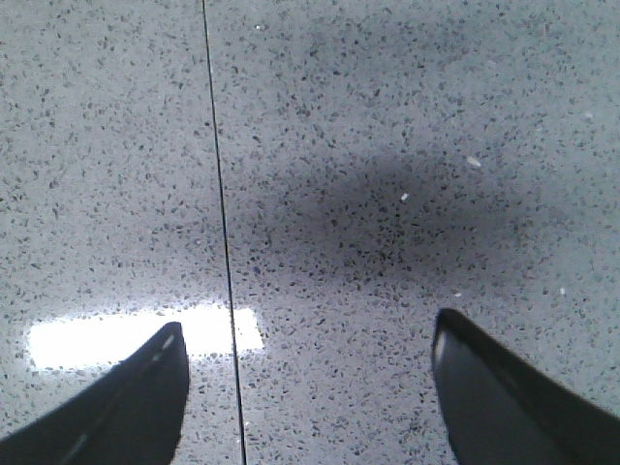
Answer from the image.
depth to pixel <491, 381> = 3.3 in
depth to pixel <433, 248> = 9.3 in
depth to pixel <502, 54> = 9.3 in
